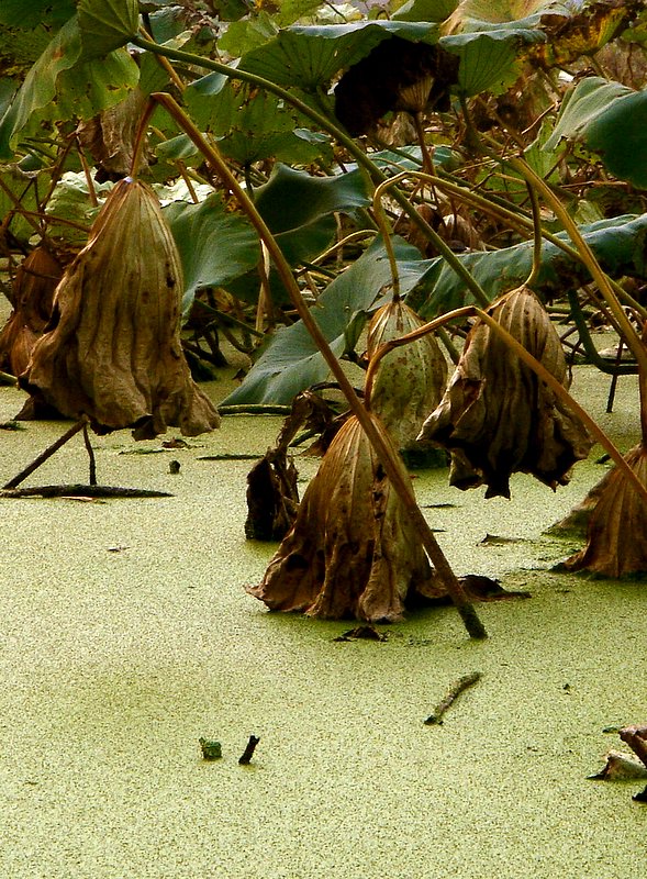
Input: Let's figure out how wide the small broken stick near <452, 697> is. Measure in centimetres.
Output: 0.9 centimetres
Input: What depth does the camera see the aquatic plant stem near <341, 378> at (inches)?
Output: 69.5 inches
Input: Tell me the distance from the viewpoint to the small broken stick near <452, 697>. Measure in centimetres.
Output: 163.9 centimetres
